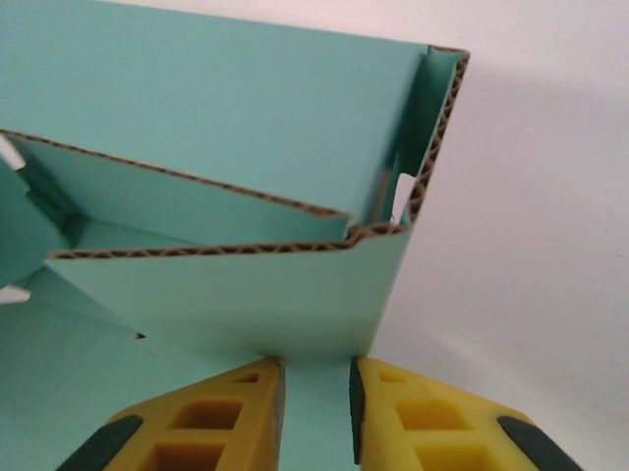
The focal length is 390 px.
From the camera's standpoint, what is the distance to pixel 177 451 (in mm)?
60

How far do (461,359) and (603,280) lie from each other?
74 mm

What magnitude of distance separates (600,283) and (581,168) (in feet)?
0.193

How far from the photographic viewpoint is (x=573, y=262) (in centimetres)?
17.8

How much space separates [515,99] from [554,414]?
0.161 meters

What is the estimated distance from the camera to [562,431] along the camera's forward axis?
158 millimetres

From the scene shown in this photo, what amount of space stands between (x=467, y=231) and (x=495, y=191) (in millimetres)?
26

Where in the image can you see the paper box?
[246,294]

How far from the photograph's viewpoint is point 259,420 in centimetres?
6.5

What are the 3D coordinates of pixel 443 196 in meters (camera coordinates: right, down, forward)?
(0.068, -0.020, 0.204)

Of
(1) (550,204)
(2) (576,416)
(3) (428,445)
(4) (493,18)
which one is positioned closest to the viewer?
(3) (428,445)

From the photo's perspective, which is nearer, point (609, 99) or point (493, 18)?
point (609, 99)

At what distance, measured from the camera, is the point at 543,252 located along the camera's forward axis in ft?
0.600

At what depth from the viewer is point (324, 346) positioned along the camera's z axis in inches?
3.38

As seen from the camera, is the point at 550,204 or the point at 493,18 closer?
the point at 550,204

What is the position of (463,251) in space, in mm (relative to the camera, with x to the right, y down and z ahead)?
(74, 8, 192)

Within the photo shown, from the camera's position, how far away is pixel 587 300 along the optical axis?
0.172 metres

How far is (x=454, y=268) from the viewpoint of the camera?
19.1 cm
